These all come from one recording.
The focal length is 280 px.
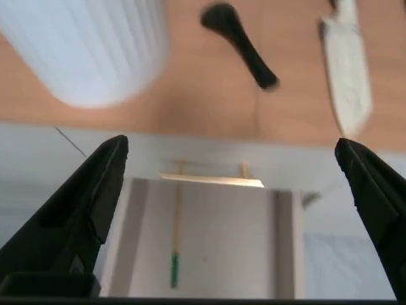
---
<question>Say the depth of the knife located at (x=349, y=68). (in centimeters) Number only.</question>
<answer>33.9</answer>
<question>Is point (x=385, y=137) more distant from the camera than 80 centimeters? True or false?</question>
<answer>false</answer>
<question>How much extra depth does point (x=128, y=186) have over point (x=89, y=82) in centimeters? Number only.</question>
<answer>27.2</answer>
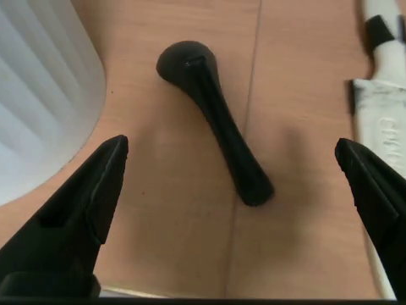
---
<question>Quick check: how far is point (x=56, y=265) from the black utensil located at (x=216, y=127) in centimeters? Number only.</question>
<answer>15.5</answer>
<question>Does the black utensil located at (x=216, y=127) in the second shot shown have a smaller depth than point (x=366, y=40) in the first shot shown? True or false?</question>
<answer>true</answer>
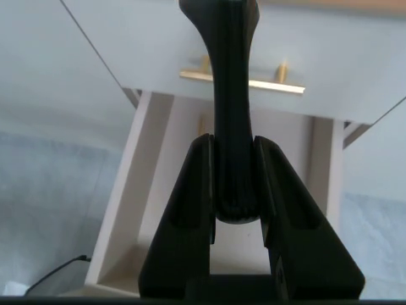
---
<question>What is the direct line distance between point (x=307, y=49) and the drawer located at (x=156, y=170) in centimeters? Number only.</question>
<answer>39.6</answer>
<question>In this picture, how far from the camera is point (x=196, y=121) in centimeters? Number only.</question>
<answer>64.1</answer>
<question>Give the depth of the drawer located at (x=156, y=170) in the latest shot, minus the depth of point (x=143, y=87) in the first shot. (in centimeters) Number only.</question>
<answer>28.4</answer>
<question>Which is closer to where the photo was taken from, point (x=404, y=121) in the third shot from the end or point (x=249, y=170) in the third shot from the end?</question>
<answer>point (x=404, y=121) in the third shot from the end</answer>
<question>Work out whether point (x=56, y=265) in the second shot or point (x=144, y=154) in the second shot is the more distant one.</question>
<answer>point (x=144, y=154) in the second shot</answer>
